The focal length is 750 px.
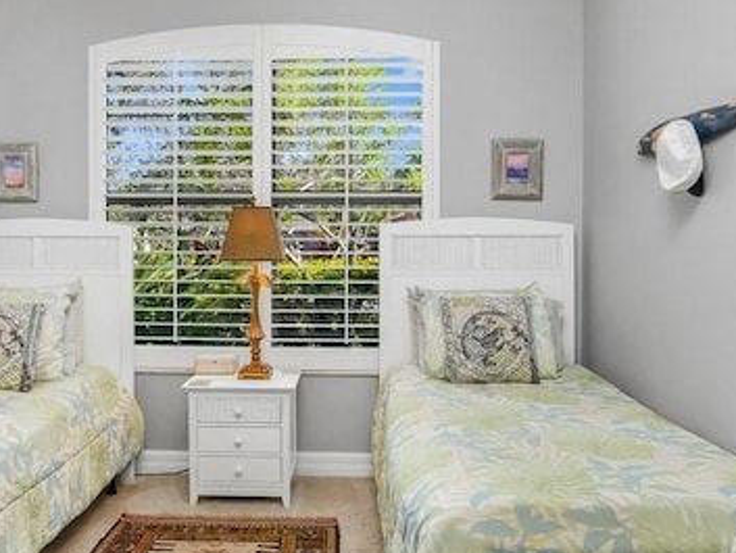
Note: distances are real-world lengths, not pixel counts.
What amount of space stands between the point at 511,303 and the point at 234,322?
4.42 ft

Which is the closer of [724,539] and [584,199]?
[724,539]

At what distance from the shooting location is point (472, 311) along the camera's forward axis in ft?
10.7

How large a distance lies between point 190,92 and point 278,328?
126 cm

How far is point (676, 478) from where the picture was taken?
6.19ft

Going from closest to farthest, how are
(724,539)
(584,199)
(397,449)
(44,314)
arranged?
(724,539), (397,449), (44,314), (584,199)

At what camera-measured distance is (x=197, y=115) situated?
3.66m

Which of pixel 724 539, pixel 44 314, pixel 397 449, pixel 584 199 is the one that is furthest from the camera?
pixel 584 199

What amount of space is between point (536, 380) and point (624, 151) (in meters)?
1.02

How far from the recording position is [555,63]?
12.1ft

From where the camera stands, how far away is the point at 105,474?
3.15 meters

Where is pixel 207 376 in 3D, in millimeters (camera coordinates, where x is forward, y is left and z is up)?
(3484, 754, -466)

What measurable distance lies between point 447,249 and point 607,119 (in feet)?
3.06

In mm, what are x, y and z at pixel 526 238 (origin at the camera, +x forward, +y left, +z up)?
(3692, -763, 186)

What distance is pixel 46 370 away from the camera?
121 inches

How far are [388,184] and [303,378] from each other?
3.46ft

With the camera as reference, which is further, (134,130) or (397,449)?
(134,130)

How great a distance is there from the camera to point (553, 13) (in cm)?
369

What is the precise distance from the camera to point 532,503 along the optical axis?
170 cm

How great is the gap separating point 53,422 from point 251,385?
2.85 feet

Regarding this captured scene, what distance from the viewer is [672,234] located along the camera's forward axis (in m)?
2.72

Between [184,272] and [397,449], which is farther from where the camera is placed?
[184,272]

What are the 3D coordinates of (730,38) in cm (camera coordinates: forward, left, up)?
(229, -108, 71)
